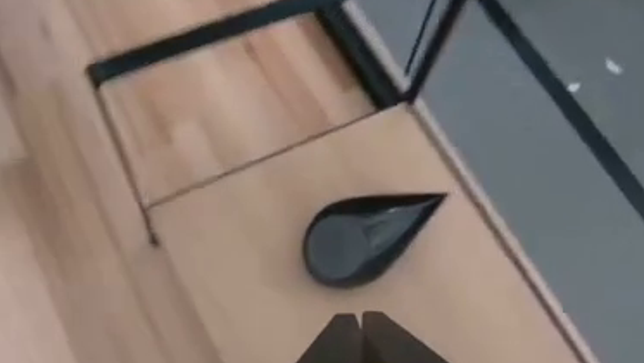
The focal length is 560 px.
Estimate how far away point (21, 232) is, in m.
0.370
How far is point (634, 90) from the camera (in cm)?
163.3
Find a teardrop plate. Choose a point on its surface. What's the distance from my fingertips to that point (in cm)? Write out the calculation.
Where the fingertips would meet: at (366, 337), depth ≈ 10.9 cm
Teardrop plate: at (366, 237), depth ≈ 34.2 cm
Ahead = object depth - fingertip depth = 34.2 - 10.9 = 23.3 cm
Right of the fingertips ≈ 2.3 cm
Down from the fingertips ≈ -2.1 cm
Straight-line distance = sqrt(ahead^2 + right^2 + down^2) = sqrt(23.3^2 + 2.3^2 + (-2.1)^2) = 23.5 cm
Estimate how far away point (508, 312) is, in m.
0.355
